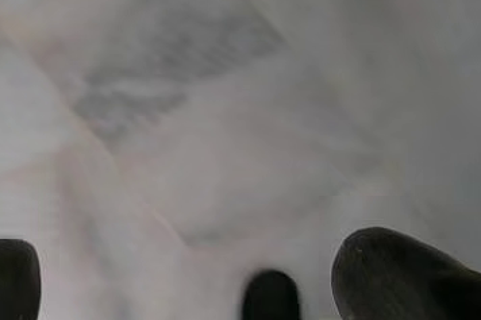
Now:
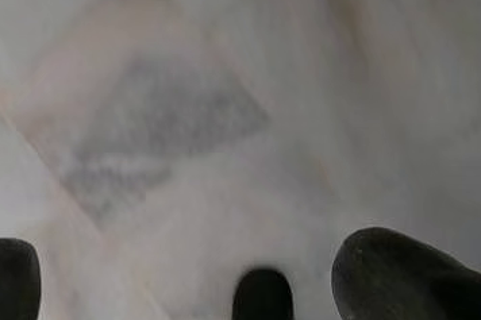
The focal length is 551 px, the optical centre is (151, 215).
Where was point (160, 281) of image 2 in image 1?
[173, 205]
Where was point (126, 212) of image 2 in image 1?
[139, 137]
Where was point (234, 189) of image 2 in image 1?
[248, 112]
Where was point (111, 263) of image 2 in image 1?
[124, 189]
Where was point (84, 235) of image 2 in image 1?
[97, 161]
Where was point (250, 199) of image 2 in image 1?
[264, 121]
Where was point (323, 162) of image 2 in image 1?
[337, 83]
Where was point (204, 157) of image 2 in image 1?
[218, 80]
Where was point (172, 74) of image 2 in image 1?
out of view
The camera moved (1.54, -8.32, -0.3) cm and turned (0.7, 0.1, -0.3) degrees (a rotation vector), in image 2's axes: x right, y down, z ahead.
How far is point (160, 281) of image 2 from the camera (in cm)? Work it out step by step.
Match in image 1: (173, 205)
Lens distortion: small
Corrected for the turn = (173, 205) rotated by (-0.7, -0.1, 0.3) degrees = (172, 212)
Disparity in y = 212 − 281 = -69 px
Pixels from centre = 212 − 215 = -3 px
Depth = (focal length × move down − pixels from centre × move ahead) ÷ disparity = (551 × (-8.32) − (-3) × (-0.3)) ÷ (-69) = (-4584.32 − 0.9) ÷ (-69) = -4585.22 ÷ (-69) = 66.5 cm
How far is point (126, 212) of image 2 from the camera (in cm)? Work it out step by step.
Match in image 1: (139, 137)
Lens distortion: small
Corrected for the turn = (139, 137) rotated by (-0.7, -0.1, 0.3) degrees = (138, 144)
Disparity in y = 144 − 212 = -68 px
Pixels from centre = 144 − 215 = -71 px
Depth = (focal length × move down − pixels from centre × move ahead) ÷ disparity = (551 × (-8.32) − (-71) × (-0.3)) ÷ (-68) = (-4584.32 − 21.3) ÷ (-68) = -4605.62 ÷ (-68) = 67.7 cm
